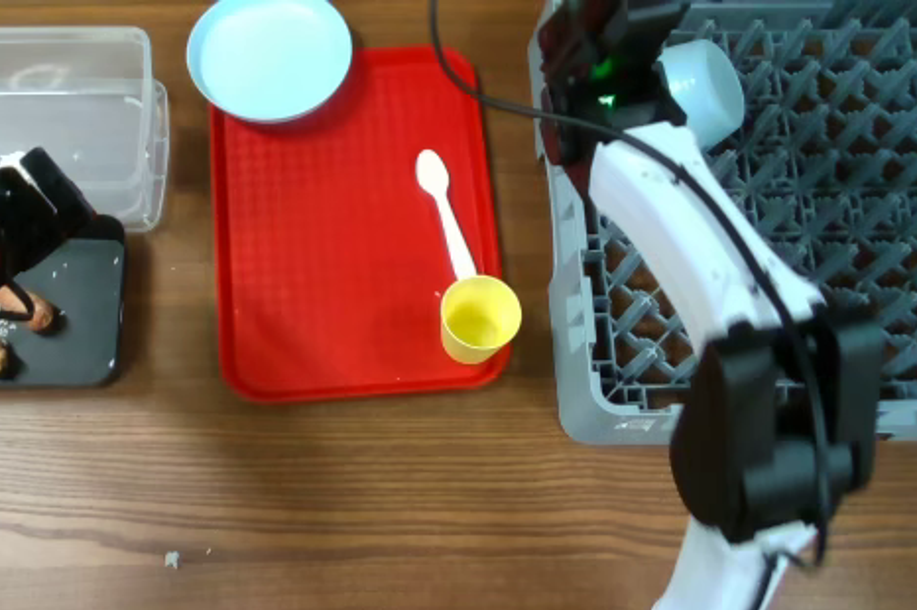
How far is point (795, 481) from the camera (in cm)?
50.3
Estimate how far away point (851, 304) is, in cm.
48.3
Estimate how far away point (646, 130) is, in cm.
59.8
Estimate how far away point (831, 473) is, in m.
0.51
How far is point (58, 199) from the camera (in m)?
0.68
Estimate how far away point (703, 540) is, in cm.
57.5
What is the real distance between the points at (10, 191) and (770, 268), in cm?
51.4
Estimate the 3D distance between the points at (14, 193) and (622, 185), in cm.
43.1
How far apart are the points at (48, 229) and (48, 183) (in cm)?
3.8
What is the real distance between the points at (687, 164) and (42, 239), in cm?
45.6
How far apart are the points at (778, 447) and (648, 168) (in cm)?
19.3
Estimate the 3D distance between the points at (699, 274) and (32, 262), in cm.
46.6
